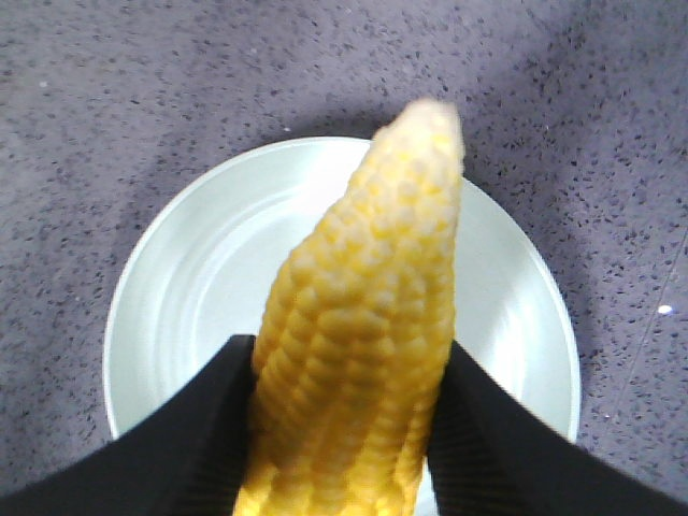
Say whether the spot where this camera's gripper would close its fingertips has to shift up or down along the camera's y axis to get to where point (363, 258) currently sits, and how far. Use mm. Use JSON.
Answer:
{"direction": "up", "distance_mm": 27}

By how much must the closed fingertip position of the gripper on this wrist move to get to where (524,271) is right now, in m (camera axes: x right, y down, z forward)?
(0.072, -0.018, 0.093)

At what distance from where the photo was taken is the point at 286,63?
0.250 meters

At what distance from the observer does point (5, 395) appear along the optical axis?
0.274m

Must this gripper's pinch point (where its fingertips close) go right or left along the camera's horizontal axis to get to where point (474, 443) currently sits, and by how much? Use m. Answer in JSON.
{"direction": "right", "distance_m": 0.020}

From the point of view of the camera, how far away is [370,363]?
0.304 ft

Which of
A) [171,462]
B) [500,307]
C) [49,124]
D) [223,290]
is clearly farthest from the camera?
[49,124]

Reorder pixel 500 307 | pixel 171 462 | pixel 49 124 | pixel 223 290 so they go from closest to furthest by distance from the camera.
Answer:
1. pixel 171 462
2. pixel 500 307
3. pixel 223 290
4. pixel 49 124

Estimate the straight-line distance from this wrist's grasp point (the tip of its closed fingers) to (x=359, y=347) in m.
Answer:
0.031

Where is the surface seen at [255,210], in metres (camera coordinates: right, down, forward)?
(-0.041, -0.015, 0.243)

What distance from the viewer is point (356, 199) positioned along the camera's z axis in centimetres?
9.8

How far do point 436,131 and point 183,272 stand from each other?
178 millimetres

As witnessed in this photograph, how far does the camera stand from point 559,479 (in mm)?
66

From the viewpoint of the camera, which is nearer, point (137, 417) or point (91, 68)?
point (137, 417)

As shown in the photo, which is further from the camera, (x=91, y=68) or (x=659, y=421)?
(x=91, y=68)

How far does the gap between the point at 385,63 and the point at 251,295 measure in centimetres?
12.3

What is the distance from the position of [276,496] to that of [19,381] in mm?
232

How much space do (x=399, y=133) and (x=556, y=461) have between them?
0.197 ft

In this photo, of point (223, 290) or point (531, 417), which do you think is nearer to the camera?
point (531, 417)

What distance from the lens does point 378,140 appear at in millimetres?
104

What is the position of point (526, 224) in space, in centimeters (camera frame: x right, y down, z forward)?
(7.9, -0.8, 23.2)

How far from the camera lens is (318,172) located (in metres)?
0.234

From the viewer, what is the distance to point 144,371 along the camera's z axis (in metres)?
0.243

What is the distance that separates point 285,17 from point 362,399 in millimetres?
208

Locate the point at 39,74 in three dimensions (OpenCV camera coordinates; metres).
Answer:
(-0.155, -0.085, 0.271)

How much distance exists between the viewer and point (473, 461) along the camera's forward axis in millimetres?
80

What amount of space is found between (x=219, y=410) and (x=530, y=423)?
0.048 metres
